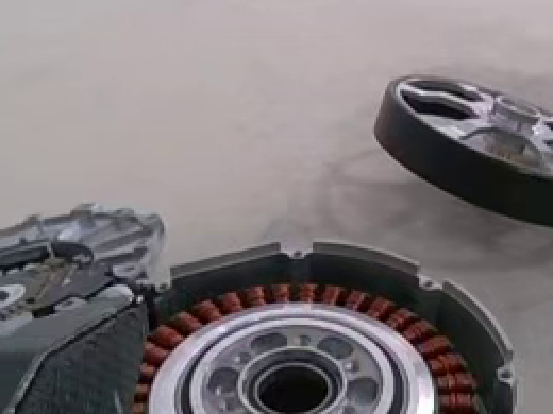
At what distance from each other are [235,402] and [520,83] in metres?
0.23

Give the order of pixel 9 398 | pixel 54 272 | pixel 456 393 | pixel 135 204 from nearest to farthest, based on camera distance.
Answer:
pixel 9 398 < pixel 456 393 < pixel 54 272 < pixel 135 204

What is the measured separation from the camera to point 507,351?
0.17 m

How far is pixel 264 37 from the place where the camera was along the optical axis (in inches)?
15.46

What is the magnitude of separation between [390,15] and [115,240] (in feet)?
0.81

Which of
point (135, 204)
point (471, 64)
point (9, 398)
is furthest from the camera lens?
point (471, 64)

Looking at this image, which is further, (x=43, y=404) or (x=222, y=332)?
(x=222, y=332)

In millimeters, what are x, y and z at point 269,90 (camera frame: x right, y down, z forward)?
(-2, -46, 342)

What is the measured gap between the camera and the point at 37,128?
32.3cm

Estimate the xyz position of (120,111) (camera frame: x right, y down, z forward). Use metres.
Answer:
(-0.059, -0.036, 0.332)

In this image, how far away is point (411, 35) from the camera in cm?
39.5

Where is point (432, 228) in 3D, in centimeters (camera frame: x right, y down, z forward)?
(4.9, 0.7, 25.6)

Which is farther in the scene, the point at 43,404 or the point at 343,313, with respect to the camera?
the point at 343,313

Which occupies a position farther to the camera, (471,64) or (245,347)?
(471,64)

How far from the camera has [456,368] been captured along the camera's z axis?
168 mm

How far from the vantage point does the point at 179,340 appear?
0.17m

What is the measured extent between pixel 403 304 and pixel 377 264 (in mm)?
11

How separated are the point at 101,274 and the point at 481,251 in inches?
4.39

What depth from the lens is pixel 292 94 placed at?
1.105 feet

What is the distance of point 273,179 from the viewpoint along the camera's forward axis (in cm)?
28.3

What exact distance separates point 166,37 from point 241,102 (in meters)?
0.08

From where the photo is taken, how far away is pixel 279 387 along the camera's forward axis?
0.556 ft

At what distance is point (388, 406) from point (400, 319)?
0.03 m
